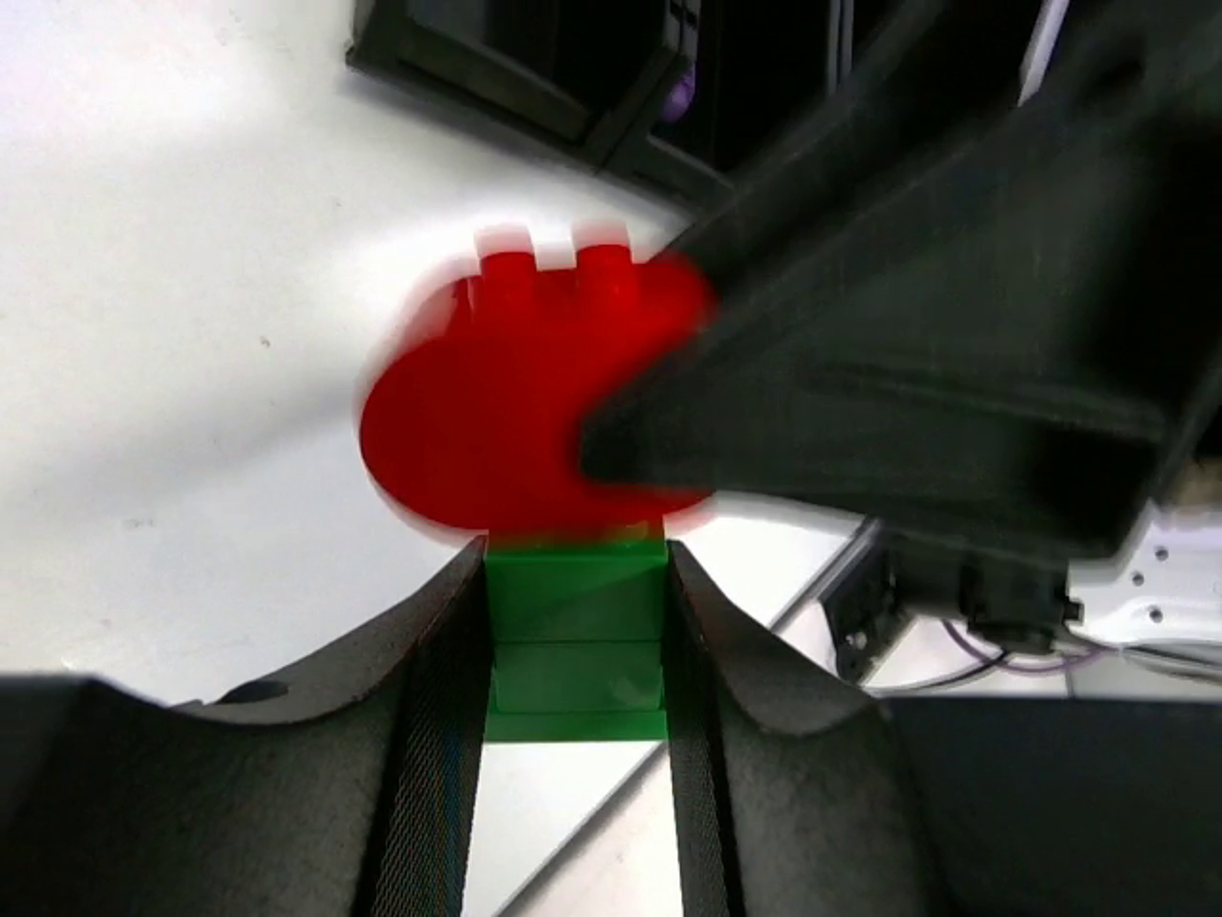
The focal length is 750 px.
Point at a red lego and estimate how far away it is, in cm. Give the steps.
Pixel: (499, 423)
Endpoints: (533, 534), (536, 265)
Size in pixels = √((536 - 533)² + (534 - 265)²) = 269 px
Real size ≈ 4.2 cm
Distance from the camera = focal length · real size / size in pixels = 750 · 4.2 / 269 = 11.7 cm
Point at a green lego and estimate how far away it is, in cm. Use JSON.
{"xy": [577, 640], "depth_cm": 13.6}
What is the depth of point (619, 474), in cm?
11.2
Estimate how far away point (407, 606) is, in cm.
10.6
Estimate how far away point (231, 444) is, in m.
0.274
